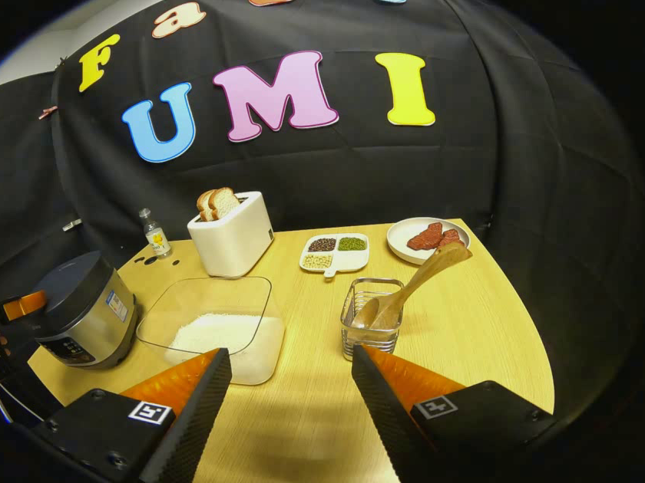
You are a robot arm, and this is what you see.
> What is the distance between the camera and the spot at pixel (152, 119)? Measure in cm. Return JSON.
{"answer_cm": 62.1}
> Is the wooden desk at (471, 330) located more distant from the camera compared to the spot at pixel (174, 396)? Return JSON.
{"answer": true}
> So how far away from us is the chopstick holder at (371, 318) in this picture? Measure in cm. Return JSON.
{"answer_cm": 32.0}
